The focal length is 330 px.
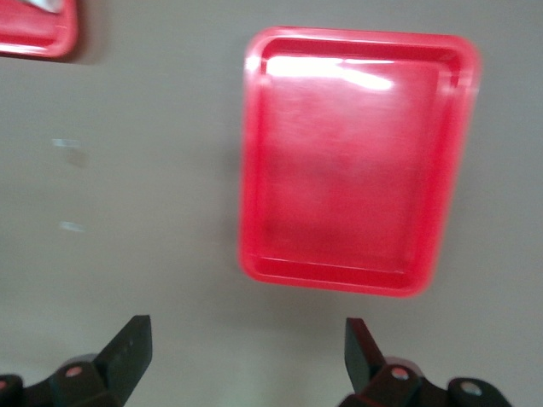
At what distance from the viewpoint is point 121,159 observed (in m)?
0.480

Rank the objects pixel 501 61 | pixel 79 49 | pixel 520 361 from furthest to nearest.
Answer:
pixel 520 361, pixel 79 49, pixel 501 61

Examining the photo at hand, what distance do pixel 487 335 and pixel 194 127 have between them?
53.1 cm

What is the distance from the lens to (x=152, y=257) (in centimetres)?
52.0

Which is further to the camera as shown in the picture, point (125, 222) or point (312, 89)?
point (125, 222)

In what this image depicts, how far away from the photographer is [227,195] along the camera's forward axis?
477mm

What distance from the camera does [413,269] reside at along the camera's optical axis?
0.463 meters

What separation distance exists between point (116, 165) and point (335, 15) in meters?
0.360

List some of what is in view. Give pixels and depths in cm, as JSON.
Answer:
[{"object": "tray", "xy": [358, 162], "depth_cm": 44.1}]

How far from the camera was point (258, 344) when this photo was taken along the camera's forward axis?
1.781 ft

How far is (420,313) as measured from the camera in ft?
1.623

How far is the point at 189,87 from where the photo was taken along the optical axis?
1.445 feet

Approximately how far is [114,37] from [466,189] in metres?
0.508

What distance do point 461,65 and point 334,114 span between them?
6.01 inches

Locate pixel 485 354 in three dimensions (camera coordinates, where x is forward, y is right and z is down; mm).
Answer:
(501, 330, 233)

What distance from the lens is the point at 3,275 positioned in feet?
1.846

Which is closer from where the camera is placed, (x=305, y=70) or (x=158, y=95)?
(x=305, y=70)

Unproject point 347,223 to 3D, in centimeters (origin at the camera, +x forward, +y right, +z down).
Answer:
(46.8, 10.7, 2.9)
